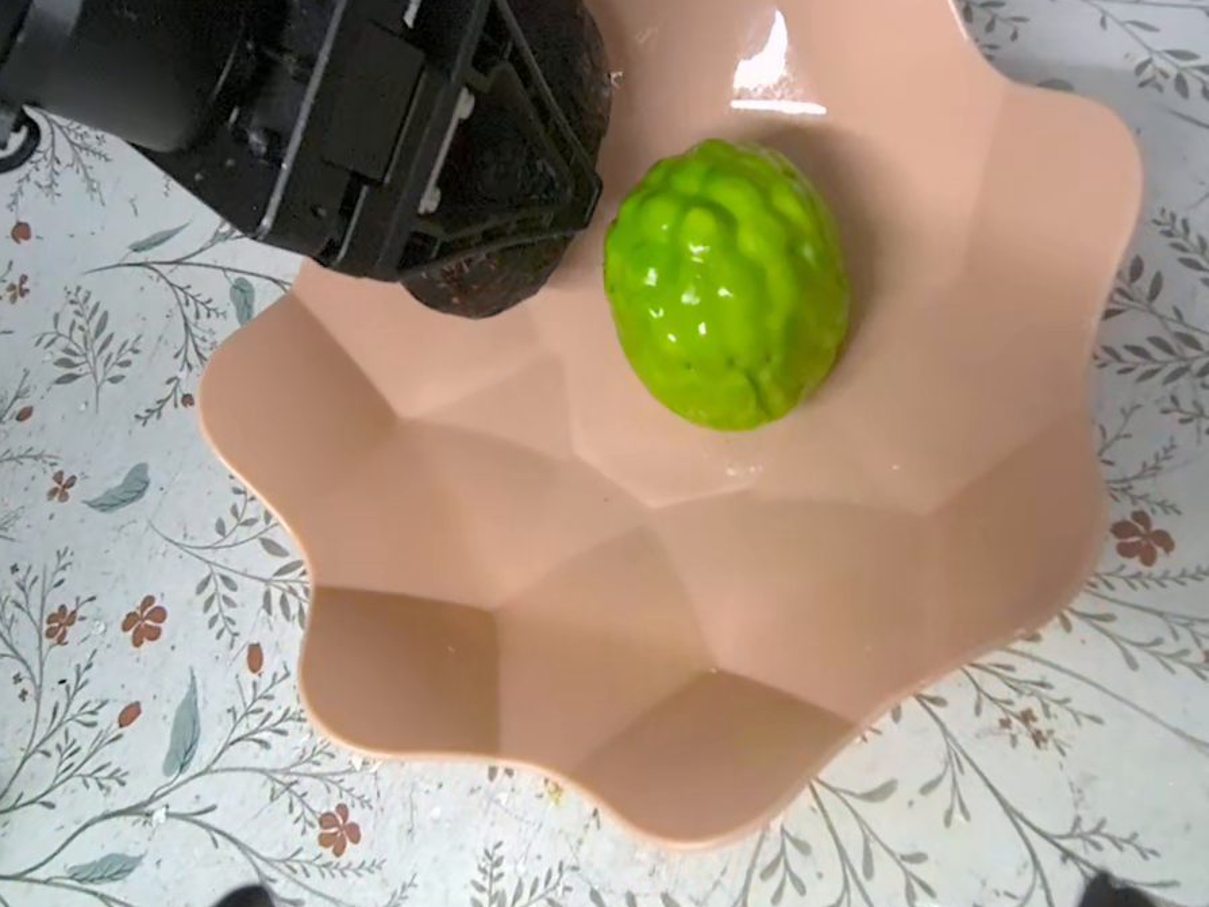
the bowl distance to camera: 26 centimetres.
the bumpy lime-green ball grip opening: 6 centimetres.
